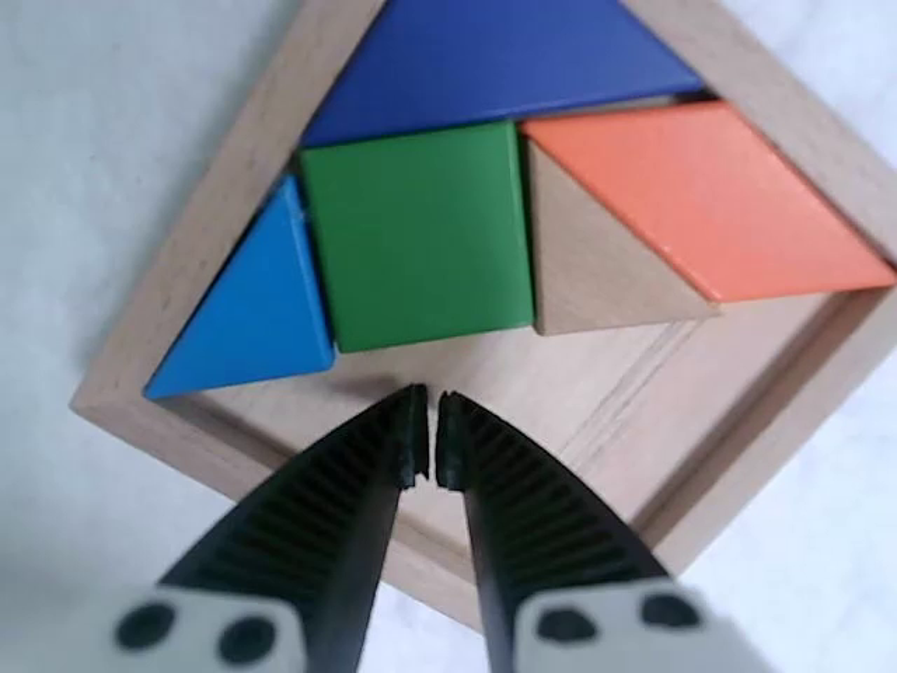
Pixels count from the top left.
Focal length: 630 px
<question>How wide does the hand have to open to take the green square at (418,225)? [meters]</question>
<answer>0.04 meters</answer>
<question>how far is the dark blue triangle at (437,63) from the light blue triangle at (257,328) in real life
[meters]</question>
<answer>0.06 meters</answer>
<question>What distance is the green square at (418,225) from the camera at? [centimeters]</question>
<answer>11 centimeters</answer>
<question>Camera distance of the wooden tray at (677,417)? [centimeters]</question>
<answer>13 centimeters</answer>
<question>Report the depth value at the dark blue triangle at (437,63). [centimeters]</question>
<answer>10 centimeters</answer>
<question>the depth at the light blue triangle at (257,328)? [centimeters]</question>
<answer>12 centimeters</answer>
